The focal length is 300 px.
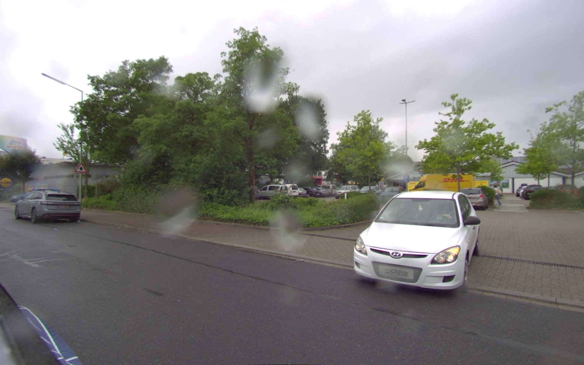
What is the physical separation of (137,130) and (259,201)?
10.2 m

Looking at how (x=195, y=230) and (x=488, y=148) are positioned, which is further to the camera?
(x=488, y=148)

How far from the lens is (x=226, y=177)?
14.1 m

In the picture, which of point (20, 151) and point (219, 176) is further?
point (20, 151)

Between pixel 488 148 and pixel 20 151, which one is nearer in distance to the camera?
pixel 488 148

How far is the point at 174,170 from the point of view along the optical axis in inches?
695

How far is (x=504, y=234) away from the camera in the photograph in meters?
8.98

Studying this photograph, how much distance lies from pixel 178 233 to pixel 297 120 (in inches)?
320

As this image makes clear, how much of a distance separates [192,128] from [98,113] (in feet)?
25.1

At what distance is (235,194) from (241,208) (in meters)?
0.67

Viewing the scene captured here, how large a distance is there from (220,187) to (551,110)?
76.9 ft

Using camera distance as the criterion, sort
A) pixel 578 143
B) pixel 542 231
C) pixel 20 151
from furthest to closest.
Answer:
pixel 20 151, pixel 578 143, pixel 542 231

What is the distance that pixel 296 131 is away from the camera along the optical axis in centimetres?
1663

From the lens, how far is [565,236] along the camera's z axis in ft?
27.5

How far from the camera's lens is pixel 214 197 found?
44.0 feet

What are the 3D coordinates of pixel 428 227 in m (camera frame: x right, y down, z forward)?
(2.35, 0.74, 5.06)

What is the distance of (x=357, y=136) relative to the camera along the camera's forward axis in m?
30.6

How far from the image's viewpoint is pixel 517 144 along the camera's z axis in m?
24.1

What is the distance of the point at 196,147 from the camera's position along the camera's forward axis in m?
16.4

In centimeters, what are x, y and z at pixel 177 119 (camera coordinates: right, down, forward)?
(-594, -321, 1631)

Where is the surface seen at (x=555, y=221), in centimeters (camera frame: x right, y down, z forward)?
(1109, 161, 1254)

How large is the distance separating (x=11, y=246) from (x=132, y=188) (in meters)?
9.94

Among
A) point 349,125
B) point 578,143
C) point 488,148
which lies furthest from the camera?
point 349,125
